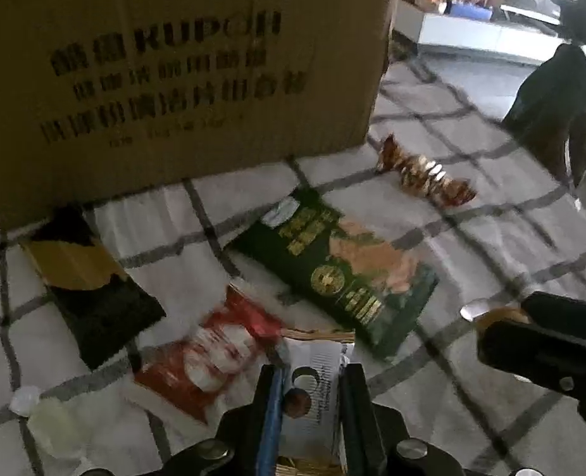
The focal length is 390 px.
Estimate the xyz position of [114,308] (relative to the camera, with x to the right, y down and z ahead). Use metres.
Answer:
(-0.074, 0.027, 0.146)

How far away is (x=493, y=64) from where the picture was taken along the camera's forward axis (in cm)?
226.2

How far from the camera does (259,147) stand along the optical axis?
211 millimetres

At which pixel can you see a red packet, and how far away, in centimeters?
(208, 354), 12.8 centimeters

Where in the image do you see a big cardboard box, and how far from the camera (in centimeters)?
[157, 57], 15.0 centimeters

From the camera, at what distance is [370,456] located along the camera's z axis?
7.6 cm

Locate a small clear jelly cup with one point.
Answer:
(56, 421)

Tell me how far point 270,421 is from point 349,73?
0.170 m

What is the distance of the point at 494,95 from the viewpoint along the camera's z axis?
202.2 centimetres

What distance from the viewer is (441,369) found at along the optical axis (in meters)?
0.145

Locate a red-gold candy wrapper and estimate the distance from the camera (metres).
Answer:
[426, 174], 0.206 metres

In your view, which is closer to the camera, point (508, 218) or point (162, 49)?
point (162, 49)

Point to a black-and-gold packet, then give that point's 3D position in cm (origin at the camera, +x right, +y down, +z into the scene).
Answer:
(94, 285), at (-8.6, 1.8, 15.1)

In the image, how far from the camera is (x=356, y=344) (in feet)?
0.499

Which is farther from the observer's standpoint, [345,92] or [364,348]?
[345,92]

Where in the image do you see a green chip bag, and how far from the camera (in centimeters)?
(347, 266), 16.5 centimeters

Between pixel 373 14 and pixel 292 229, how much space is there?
113 millimetres

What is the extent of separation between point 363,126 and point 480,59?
8.253 ft

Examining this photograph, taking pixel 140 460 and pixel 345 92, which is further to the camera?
pixel 345 92

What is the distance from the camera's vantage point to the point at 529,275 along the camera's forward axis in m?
0.177

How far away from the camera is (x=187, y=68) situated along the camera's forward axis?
15.9cm

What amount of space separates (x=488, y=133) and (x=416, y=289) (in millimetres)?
174

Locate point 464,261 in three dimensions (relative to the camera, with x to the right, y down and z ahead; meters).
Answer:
(0.086, 0.011, 0.183)
